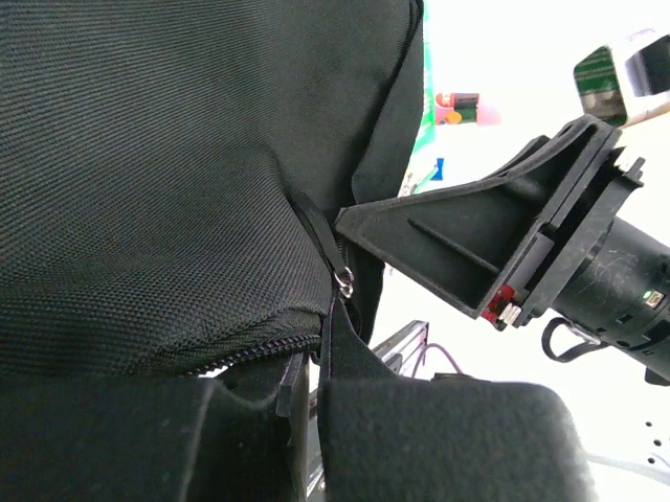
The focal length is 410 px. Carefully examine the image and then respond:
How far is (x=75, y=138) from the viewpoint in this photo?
0.116 m

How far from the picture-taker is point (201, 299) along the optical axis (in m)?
0.100

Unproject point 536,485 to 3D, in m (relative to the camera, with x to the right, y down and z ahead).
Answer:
(0.014, 0.016, 0.028)

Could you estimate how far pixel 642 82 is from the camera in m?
0.190

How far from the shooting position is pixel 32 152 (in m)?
0.107

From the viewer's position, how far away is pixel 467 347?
0.815 metres

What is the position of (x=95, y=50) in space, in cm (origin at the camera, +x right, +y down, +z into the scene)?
(-7.2, -6.1, 12.0)

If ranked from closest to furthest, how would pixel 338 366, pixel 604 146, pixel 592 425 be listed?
pixel 338 366 → pixel 604 146 → pixel 592 425

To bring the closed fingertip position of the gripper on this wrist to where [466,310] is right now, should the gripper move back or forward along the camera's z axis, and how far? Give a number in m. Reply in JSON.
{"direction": "forward", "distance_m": 0.036}

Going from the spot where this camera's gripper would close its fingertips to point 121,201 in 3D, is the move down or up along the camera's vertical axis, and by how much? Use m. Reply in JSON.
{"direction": "up", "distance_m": 0.036}

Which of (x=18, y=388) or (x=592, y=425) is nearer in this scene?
(x=18, y=388)

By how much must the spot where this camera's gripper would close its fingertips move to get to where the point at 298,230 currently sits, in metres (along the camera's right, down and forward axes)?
(-0.008, -0.028, 0.000)

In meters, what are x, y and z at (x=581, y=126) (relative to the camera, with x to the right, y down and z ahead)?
(0.102, -0.055, 0.171)

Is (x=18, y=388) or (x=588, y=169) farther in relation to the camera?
(x=588, y=169)

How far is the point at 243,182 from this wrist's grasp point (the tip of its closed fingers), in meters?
0.054

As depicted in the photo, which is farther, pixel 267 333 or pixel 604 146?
pixel 604 146

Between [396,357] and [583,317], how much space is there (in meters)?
0.438

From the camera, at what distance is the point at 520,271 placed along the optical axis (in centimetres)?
18.5

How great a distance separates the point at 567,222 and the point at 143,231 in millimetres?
172

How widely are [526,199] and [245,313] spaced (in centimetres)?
14.1

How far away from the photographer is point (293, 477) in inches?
2.76

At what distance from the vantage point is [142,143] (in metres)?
0.133

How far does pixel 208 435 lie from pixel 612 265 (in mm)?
201

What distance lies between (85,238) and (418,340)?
2.387 feet

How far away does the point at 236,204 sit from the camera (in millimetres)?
142

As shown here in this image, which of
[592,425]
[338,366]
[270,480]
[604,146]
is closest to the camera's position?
[270,480]

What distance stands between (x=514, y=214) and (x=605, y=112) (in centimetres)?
8.5
